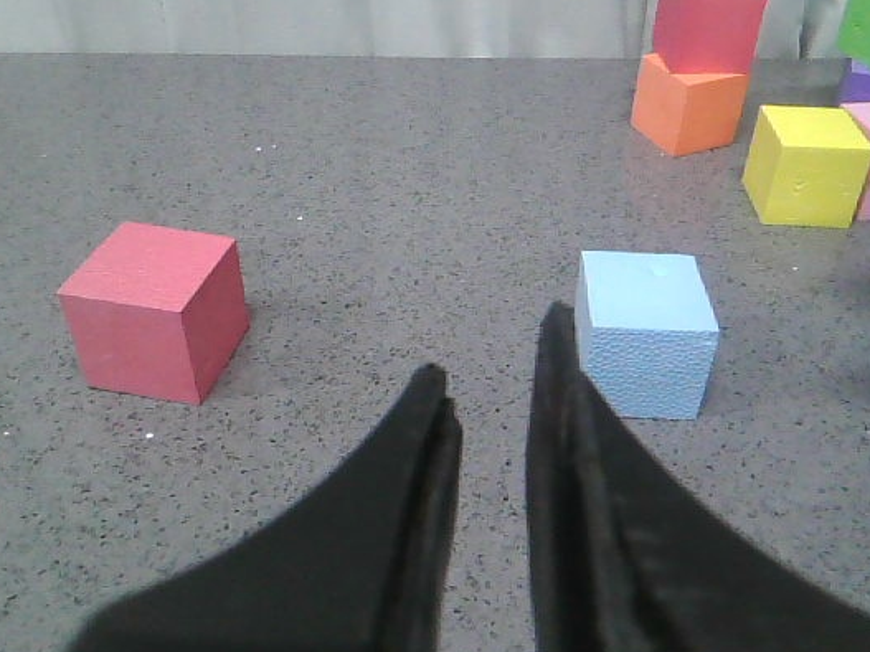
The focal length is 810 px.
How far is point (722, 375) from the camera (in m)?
0.435
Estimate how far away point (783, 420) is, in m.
0.411
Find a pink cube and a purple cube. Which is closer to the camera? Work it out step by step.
Pink cube: at (154, 307), depth ≈ 36.6 cm
Purple cube: at (862, 85), depth ≈ 63.4 cm
Depths: 36.6 < 63.4
Answer: pink cube
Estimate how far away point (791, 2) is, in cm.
77.8
